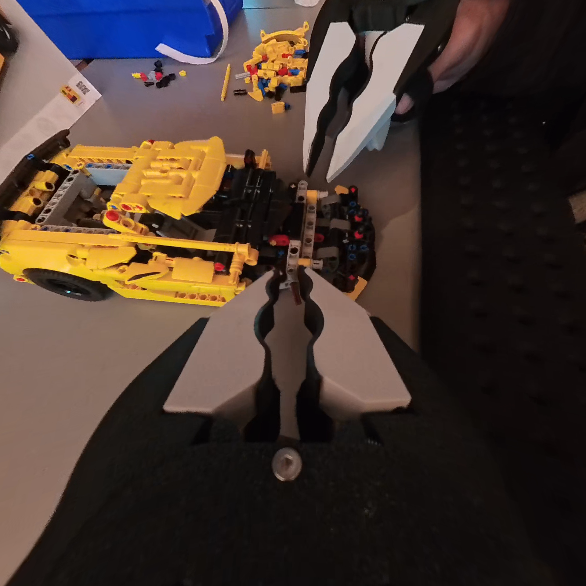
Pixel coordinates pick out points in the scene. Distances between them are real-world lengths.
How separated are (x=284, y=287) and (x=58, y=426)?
6.70 inches

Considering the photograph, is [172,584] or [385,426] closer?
[172,584]

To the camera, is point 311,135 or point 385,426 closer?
point 385,426

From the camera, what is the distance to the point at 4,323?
0.193 metres

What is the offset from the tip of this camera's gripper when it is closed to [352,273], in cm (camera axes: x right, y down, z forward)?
(4.2, 0.1, 2.1)

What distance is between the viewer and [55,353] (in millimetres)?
179

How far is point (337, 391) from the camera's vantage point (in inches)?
2.69

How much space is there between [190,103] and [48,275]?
28.2cm

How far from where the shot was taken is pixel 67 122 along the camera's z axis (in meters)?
0.311

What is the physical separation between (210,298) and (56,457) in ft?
0.431

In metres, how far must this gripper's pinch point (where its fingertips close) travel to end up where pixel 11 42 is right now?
0.413

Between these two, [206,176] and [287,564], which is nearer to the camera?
[287,564]

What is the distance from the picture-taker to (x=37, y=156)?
18.0 cm

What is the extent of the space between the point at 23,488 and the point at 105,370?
2.81 inches

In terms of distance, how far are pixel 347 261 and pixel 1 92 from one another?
40.5cm

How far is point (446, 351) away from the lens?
143 mm

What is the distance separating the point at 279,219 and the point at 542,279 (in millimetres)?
170

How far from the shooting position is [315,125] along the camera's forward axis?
180 mm

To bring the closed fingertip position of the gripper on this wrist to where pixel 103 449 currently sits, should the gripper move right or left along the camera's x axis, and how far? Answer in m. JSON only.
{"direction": "left", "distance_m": 0.043}

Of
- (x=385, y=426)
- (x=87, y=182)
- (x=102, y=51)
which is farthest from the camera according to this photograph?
(x=102, y=51)

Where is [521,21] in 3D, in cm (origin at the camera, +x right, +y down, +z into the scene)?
(18.4, -21.8, 19.8)

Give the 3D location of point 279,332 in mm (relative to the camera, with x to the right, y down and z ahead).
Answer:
(-10, 28, 174)

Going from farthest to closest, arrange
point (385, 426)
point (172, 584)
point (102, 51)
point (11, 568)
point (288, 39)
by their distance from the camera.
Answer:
point (102, 51) → point (288, 39) → point (11, 568) → point (385, 426) → point (172, 584)

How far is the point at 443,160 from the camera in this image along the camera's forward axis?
0.209 metres

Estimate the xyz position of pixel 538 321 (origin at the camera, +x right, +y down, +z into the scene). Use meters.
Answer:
(0.143, 0.017, 0.143)

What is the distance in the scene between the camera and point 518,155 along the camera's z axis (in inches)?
7.96

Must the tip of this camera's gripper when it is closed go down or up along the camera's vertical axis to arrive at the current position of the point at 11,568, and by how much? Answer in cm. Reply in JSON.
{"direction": "down", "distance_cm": 15.8}
